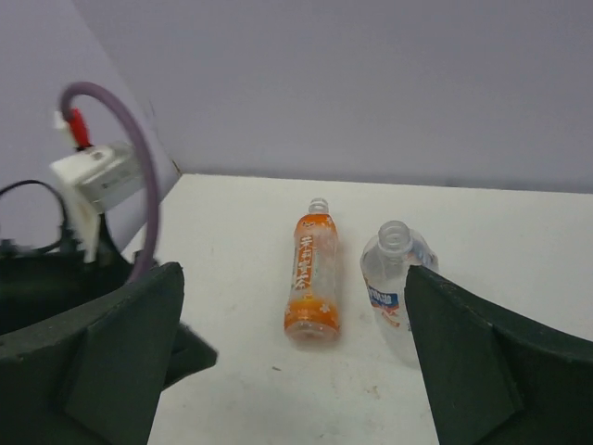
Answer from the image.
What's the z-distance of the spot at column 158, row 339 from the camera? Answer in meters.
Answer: 0.124 m, roughly.
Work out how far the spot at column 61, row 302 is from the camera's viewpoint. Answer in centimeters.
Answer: Its depth is about 25.2 cm.
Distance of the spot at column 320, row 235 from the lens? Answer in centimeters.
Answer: Roughly 55.7 cm.
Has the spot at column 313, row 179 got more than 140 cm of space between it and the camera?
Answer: No
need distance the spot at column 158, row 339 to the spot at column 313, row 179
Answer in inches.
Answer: About 25.5 in, straight-line.
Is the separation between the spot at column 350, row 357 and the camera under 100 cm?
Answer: Yes
